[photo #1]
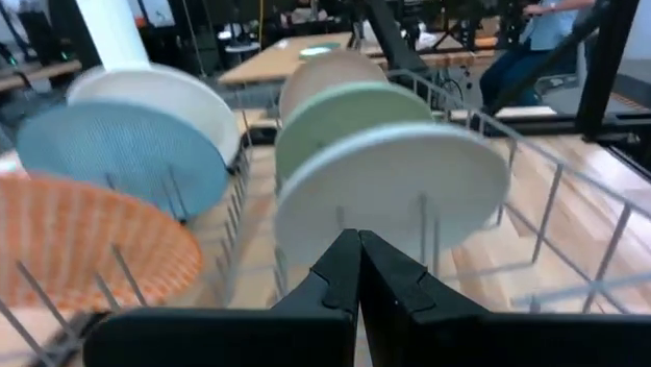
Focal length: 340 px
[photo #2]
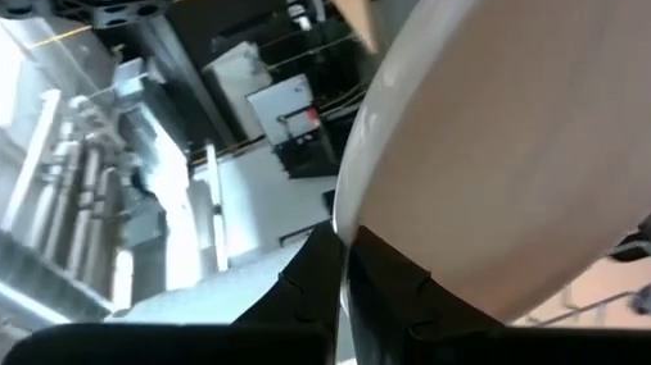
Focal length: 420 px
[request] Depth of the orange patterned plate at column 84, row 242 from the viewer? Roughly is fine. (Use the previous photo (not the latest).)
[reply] 28 centimeters
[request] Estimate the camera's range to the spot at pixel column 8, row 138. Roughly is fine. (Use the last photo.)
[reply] 271 centimeters
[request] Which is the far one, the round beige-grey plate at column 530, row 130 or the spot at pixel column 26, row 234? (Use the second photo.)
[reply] the spot at pixel column 26, row 234
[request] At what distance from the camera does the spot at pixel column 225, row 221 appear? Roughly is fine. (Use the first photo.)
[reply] 54 centimeters
